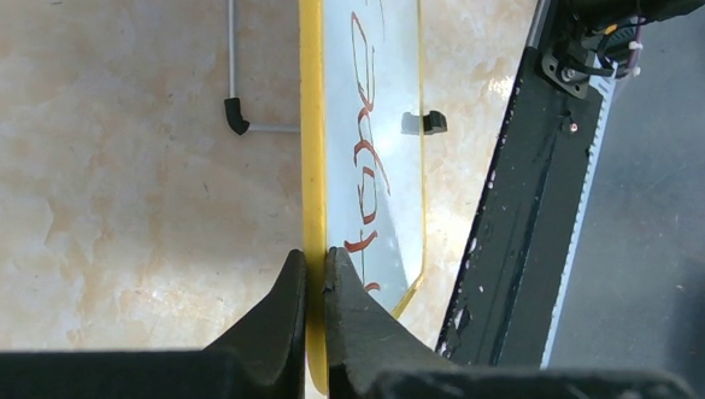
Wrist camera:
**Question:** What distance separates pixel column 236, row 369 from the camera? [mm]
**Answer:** Depth: 35 millimetres.

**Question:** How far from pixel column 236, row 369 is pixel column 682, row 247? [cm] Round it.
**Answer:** I'd say 72 centimetres.

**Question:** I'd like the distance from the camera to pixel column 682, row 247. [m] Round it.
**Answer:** Approximately 0.63 metres.

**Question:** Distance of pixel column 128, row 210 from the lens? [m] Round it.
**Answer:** 0.32 metres.

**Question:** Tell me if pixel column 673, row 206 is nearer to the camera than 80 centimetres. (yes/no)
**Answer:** Yes.

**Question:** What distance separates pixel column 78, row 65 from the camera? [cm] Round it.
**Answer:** Looks like 31 centimetres.

